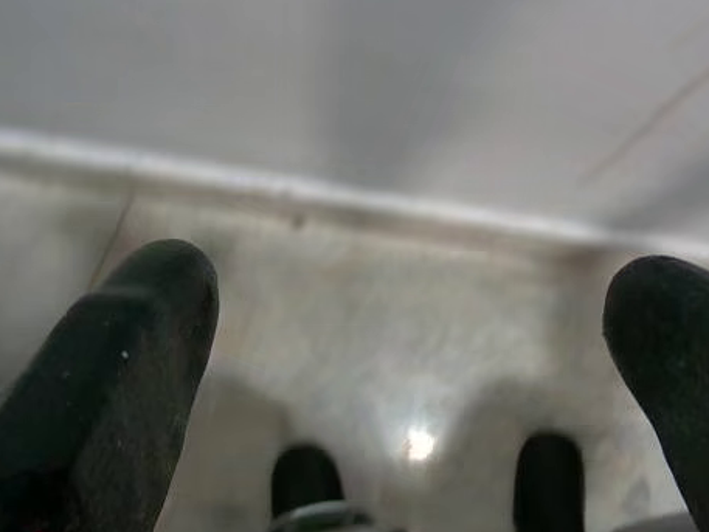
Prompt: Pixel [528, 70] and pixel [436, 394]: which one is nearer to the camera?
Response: pixel [528, 70]

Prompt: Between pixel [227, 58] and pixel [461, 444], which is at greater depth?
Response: pixel [461, 444]

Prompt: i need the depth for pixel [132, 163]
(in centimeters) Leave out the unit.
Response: 57.6

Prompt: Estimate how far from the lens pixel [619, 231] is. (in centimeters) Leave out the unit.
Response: 60.9

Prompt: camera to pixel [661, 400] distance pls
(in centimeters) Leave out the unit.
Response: 8.9

